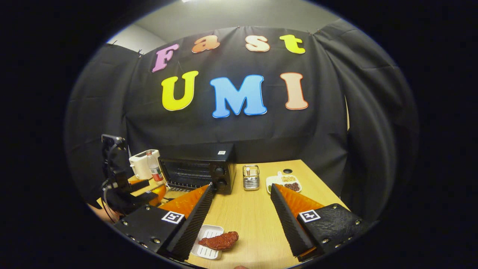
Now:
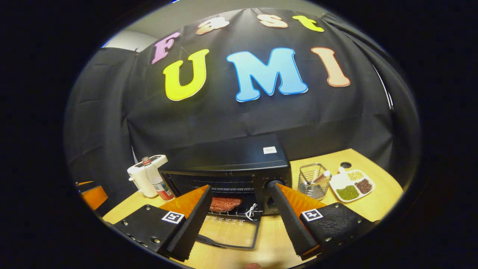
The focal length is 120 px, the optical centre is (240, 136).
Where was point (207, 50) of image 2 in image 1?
[197, 72]
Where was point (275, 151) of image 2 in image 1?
[223, 153]
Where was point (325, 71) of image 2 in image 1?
[286, 96]
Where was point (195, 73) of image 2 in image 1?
[186, 91]
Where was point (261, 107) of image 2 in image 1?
[229, 122]
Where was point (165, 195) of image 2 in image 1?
[157, 177]
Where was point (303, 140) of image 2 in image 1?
[257, 149]
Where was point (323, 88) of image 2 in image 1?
[281, 110]
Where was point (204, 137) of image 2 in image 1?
[187, 140]
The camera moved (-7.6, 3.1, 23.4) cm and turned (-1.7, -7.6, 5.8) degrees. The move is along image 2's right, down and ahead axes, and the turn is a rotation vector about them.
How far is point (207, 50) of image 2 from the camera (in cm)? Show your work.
Same point in image 1: (197, 72)
Lens distortion: too large to triangulate
Depth by eye ≈ 48.3 cm
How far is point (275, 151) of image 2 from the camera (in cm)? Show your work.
Same point in image 1: (223, 153)
Lens distortion: small
With the camera's turn undone = (223, 153) rotated by (1.7, 7.6, -5.8) degrees = (241, 150)
Parallax in x = 241 - 275 = -34 px
Pixels from centre = 241 - 240 = 1 px
Depth = (focal length × move right - pixels from centre × move ahead) / parallax = (120 × (-7.6) - 1 × 23.4) / (-34) = (-912 - 23.4) / (-34) = -935.4 / (-34) = 27.5 cm
